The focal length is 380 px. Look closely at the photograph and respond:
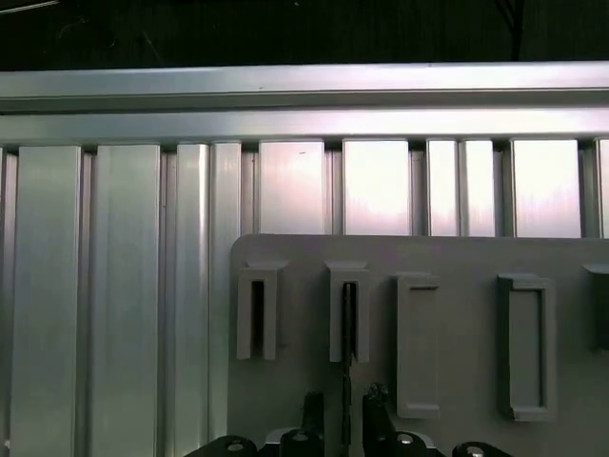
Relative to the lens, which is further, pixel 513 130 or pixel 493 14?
pixel 493 14

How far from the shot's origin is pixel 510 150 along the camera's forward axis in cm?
17.6

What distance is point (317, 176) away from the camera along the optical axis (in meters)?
0.174

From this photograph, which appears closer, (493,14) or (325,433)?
(325,433)

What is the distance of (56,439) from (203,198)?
0.131 meters

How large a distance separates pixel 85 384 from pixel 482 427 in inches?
7.19

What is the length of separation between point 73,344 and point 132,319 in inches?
1.19

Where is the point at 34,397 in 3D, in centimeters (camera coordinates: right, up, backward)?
(-12.5, -7.6, -17.4)

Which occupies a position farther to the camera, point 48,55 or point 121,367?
point 48,55

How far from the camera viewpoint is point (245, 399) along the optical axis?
0.551 ft

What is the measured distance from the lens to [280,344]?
0.165 meters

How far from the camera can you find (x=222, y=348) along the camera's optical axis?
0.567 ft

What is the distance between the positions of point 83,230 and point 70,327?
0.150ft

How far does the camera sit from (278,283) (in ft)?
0.499

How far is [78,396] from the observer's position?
17.4cm

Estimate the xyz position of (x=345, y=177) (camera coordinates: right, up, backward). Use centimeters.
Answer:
(2.0, 2.6, -17.5)

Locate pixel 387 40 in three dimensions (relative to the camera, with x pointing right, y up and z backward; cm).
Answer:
(22.2, 50.6, -98.2)

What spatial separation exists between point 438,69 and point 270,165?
0.294 feet

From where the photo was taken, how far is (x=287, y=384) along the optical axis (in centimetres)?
16.8

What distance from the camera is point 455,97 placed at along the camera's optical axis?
0.574 feet

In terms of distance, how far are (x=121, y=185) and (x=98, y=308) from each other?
0.059 meters
